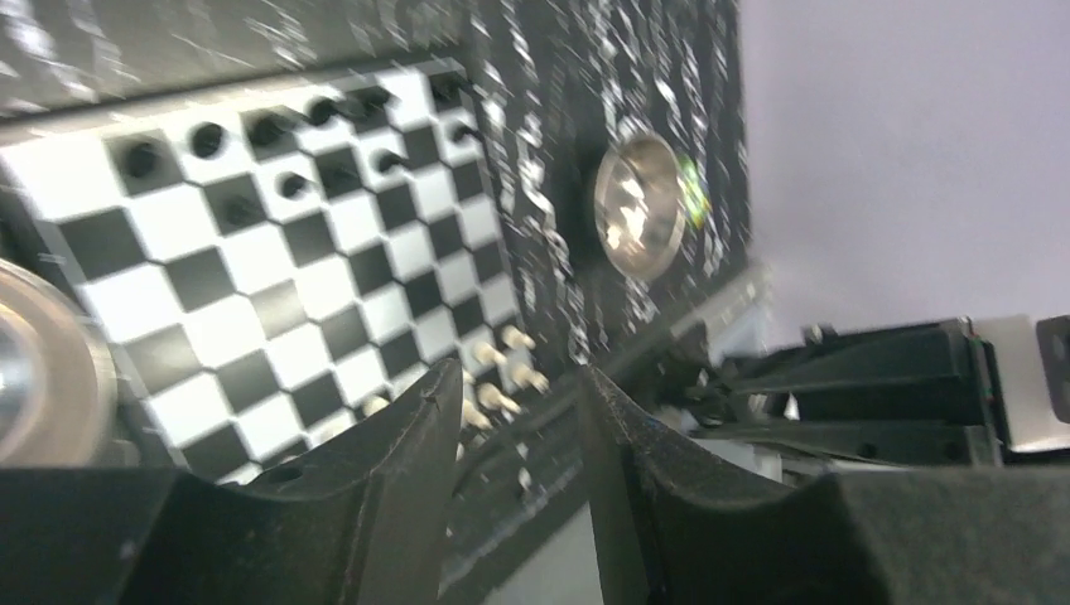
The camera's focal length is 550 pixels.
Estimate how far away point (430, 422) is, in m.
0.099
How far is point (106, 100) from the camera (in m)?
0.253
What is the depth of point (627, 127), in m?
0.548
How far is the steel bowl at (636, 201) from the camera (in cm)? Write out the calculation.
Actual size ≈ 13.9 cm
Opposite edges: (632, 137), (644, 280)
Apparent size = √((644 − 632)² + (280 − 137)²) = 144 px
Distance = focal length × actual size / apparent size = 550 × 13.9 / 144 = 53.1 cm
